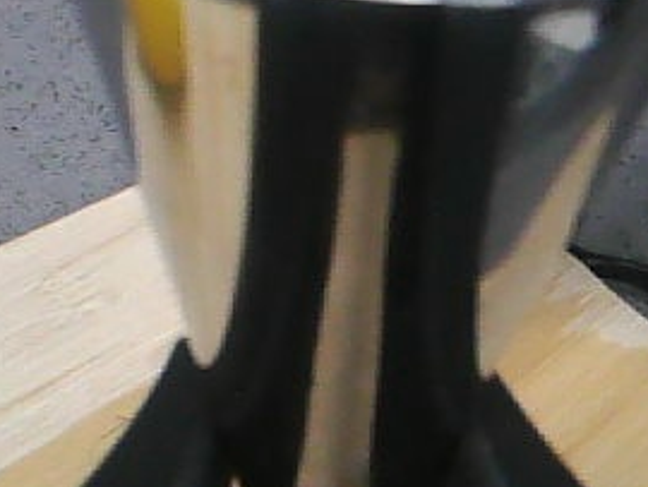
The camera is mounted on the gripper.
Tell me if pixel (63, 277) is farther away than pixel (265, 353).
yes
From this vantage point, how far off is pixel (8, 241) in cm? Digits only.
33.8
how much further back is pixel (68, 281) compared to pixel (339, 406)
(Unit: cm) Digits only.
21.5
Is pixel (531, 70) nearer the camera than pixel (42, 145) is?
yes
What distance is there between pixel (339, 406) and pixel (531, 70) in cm? Digits only.
3.2
